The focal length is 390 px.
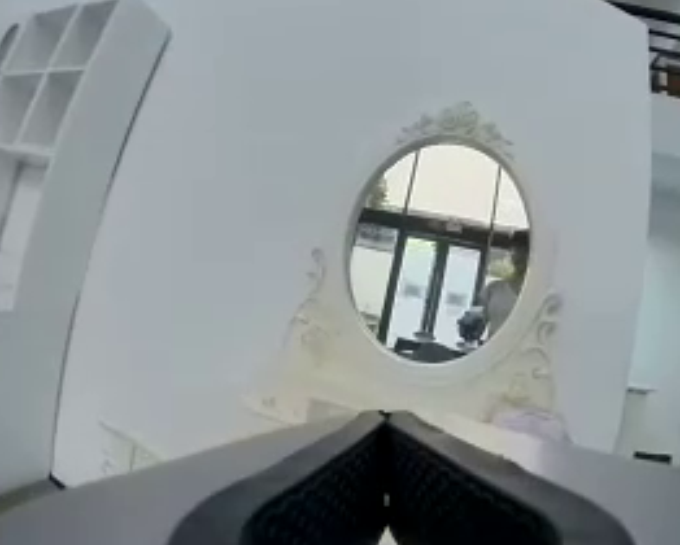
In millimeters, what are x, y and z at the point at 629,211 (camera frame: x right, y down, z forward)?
(687, -131, 780)

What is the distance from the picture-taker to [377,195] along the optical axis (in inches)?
38.49

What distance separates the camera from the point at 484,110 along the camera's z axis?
2.951 ft

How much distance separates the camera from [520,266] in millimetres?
854

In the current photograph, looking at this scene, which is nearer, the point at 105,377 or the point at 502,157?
the point at 502,157

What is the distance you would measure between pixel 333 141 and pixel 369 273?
37.0 centimetres

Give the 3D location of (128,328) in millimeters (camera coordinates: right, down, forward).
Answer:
(-653, 182, 1160)

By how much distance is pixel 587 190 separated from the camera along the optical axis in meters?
0.809

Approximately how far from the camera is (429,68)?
3.143 feet

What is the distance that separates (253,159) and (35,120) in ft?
2.726

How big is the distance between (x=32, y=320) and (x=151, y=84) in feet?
2.956

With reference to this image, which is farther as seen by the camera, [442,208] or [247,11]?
[247,11]

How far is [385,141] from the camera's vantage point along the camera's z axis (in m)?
0.966

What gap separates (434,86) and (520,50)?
268 mm

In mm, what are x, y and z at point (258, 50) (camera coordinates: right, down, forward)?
(-279, -712, 1143)

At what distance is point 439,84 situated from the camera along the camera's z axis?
0.944m

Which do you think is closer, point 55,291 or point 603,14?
point 603,14

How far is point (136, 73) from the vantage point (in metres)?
1.218

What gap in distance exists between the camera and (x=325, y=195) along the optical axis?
1000mm

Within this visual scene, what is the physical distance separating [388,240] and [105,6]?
1.269 m

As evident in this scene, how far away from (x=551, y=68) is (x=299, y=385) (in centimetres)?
105.2
